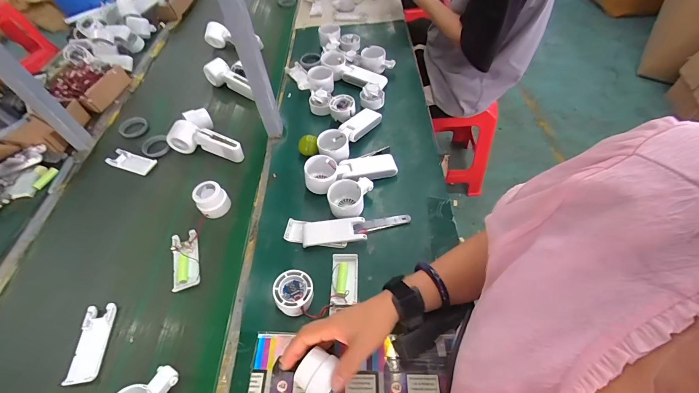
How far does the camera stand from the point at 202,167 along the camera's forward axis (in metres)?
0.661

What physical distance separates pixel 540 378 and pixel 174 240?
0.548 metres

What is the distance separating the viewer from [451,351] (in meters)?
0.413

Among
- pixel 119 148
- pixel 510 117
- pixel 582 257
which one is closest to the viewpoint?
pixel 582 257

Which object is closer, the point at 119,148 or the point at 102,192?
the point at 102,192

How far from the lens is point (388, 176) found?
58.1 cm

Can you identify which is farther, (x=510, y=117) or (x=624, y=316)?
(x=510, y=117)

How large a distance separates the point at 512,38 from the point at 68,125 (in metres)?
1.065

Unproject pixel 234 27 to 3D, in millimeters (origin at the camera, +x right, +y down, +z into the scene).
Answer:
(-179, -264, 487)

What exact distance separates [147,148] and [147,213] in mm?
179

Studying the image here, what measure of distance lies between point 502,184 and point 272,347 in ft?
4.198

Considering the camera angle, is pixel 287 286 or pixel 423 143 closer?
pixel 287 286

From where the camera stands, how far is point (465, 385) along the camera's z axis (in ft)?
0.942

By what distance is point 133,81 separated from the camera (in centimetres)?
84.6

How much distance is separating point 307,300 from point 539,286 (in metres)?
0.286

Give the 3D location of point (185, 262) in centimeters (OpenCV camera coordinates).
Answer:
(-27.1, 10.9, 51.7)

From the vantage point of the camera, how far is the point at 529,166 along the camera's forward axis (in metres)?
1.391

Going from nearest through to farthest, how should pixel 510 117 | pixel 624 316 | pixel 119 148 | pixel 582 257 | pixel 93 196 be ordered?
pixel 624 316 → pixel 582 257 → pixel 93 196 → pixel 119 148 → pixel 510 117

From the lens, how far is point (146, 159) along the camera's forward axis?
67.7 centimetres

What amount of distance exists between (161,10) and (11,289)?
933 millimetres

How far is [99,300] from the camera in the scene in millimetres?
495

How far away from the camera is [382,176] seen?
1.896 ft

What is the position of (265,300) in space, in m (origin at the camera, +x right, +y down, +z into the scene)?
(-0.127, 0.156, 0.471)
